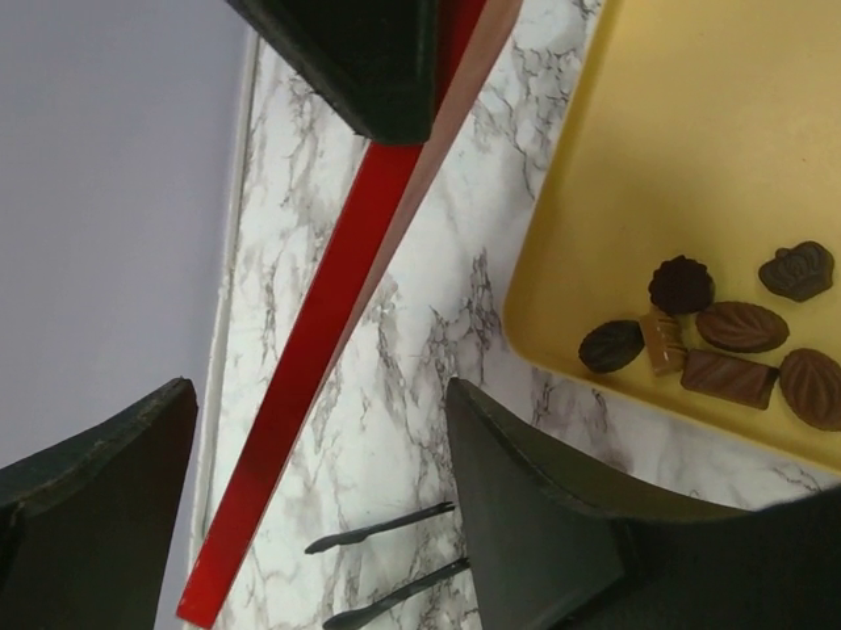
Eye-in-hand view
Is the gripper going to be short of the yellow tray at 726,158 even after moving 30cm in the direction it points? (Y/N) N
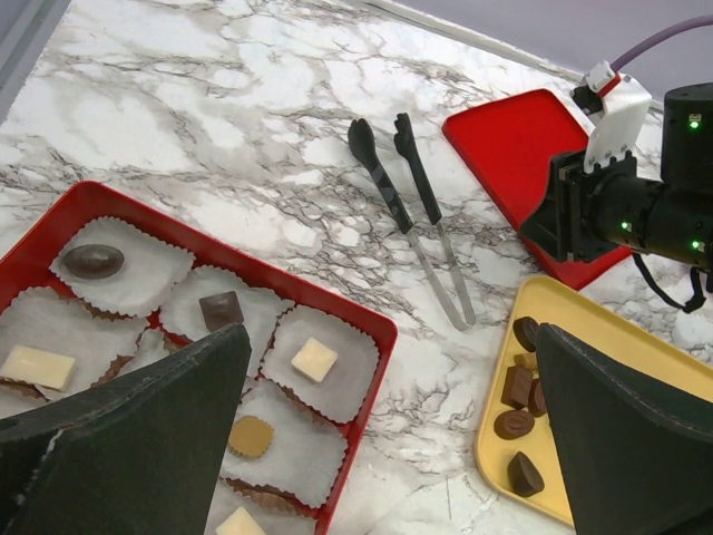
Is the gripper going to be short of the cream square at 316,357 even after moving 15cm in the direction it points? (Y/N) N
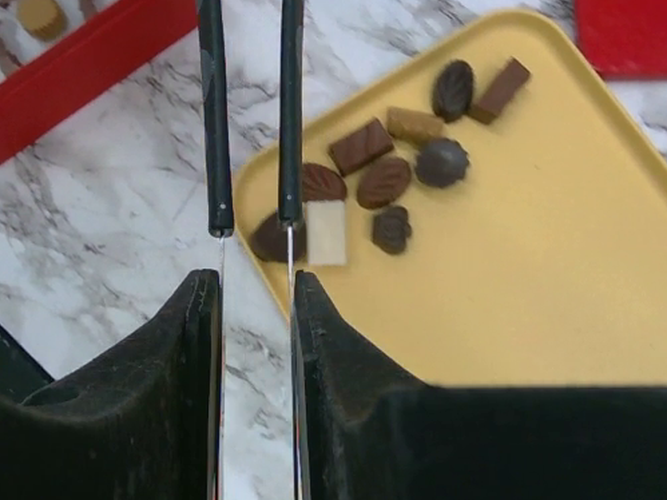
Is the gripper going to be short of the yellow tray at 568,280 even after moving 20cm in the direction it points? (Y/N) N
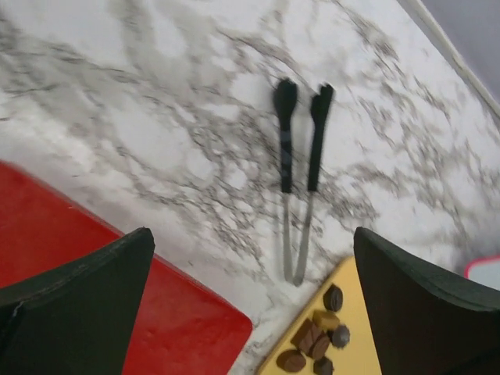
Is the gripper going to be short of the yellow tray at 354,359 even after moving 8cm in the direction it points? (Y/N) N
